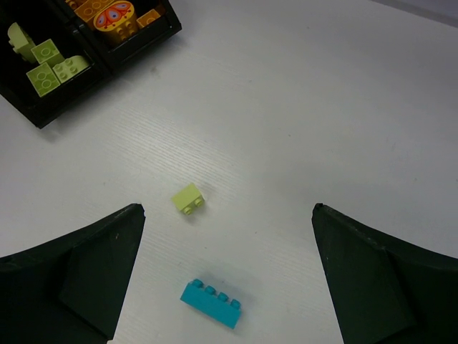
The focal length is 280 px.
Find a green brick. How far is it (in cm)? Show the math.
Pixel: (41, 77)
Endpoints: (33, 85), (53, 73)
Span in the image = √((53 - 33)² + (85 - 73)²) = 23 px
Actual span ≈ 3.2 cm
Distance from the camera = focal length × actual span / span in the image = 280 × 3.2 / 23 = 39.0 cm
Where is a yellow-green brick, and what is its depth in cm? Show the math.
Pixel: (188, 200)
Endpoints: (177, 208), (199, 192)
Span in the image = √((199 - 177)² + (208 - 192)²) = 27 px
Actual span ≈ 3.1 cm
Distance from the camera = focal length × actual span / span in the image = 280 × 3.1 / 27 = 32.1 cm
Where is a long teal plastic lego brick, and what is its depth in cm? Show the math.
Pixel: (213, 304)
Endpoints: (185, 288), (239, 317)
Span in the image = √((239 - 185)² + (317 - 288)²) = 61 px
Actual span ≈ 6.3 cm
Distance from the camera = focal length × actual span / span in the image = 280 × 6.3 / 61 = 28.9 cm
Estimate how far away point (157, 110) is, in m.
0.392
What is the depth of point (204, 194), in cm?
35.5
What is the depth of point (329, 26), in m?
0.425
